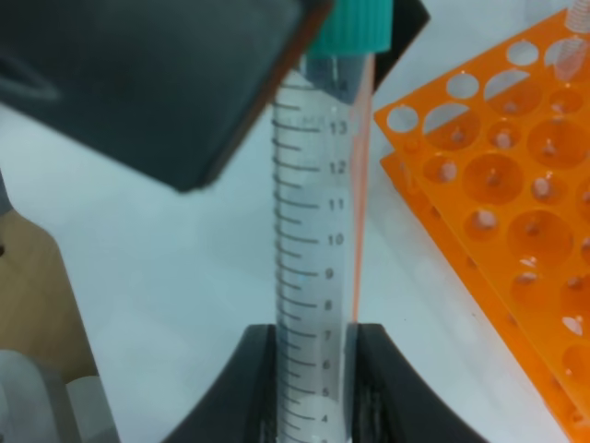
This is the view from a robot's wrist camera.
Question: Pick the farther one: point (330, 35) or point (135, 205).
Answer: Point (135, 205)

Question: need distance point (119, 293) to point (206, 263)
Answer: 5.1 centimeters

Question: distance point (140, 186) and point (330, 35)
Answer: 26.3 centimeters

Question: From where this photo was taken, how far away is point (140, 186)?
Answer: 32.7 centimeters

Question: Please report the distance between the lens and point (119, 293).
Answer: 30.6 centimeters

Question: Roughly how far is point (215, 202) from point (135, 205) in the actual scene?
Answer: 4.8 centimeters

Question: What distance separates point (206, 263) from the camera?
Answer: 30.3 centimeters

